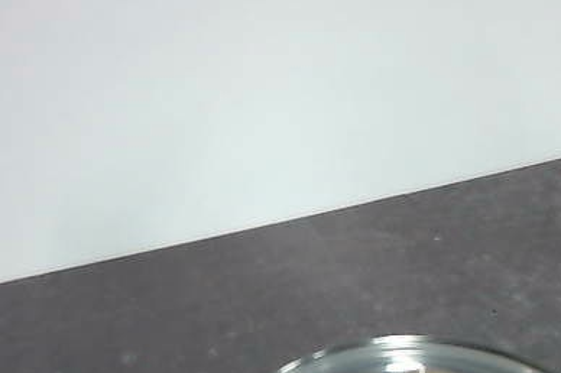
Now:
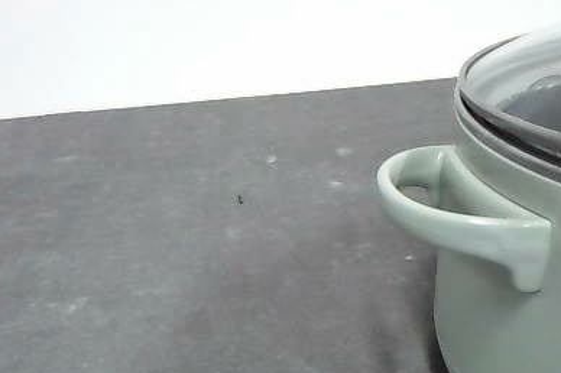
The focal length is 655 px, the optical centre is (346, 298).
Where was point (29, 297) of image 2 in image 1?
out of view
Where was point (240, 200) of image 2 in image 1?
out of view
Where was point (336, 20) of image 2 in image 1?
[109, 205]
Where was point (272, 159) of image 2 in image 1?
out of view
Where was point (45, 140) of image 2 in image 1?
out of view
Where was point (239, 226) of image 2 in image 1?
out of view
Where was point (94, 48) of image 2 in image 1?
out of view
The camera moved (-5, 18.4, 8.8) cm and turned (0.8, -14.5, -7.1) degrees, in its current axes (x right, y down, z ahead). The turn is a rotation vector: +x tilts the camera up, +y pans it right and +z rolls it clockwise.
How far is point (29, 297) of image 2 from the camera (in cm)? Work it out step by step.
Same point in image 1: out of view, so can't triangulate
Estimated depth ≈ 40.3 cm
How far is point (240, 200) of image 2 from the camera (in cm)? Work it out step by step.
Same point in image 1: out of view, so can't triangulate
Estimated depth ≈ 50.8 cm
